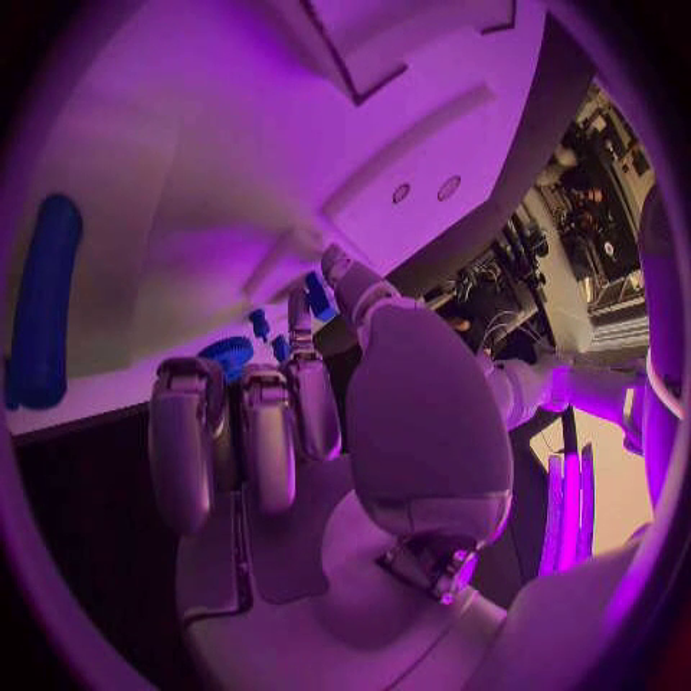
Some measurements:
1. Need depth of the point at column 364, row 134 from the camera.
Approximately 66 millimeters
2. Where along the depth axis is the point at column 320, row 190, counting from the camera?
Approximately 84 millimeters
3. What distance separates the point at column 183, row 315 from the camera?
Approximately 97 millimeters
4. The point at column 351, row 220: more than 45 millimeters from the lens or not? Yes or no?
Yes
5. Let me know the depth of the point at column 409, row 265.
Approximately 249 millimeters
6. i need the depth for the point at column 344, row 209
Approximately 93 millimeters
7. From the point at column 344, row 209, how far is the point at column 303, row 244?
Approximately 28 millimeters
